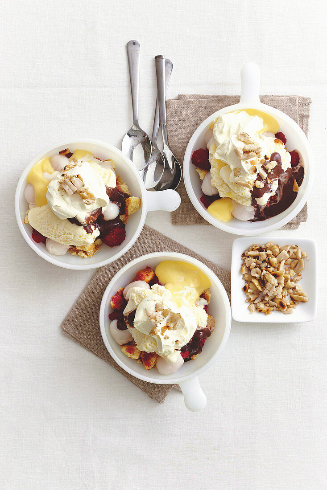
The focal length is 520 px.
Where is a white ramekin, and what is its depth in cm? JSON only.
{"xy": [291, 145], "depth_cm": 50.7}
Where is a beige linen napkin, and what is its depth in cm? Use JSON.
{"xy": [95, 291], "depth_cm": 53.0}
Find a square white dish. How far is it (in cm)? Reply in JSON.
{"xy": [304, 283], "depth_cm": 53.3}
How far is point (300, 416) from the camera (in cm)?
54.8
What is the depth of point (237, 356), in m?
0.542
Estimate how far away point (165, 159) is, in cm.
52.4
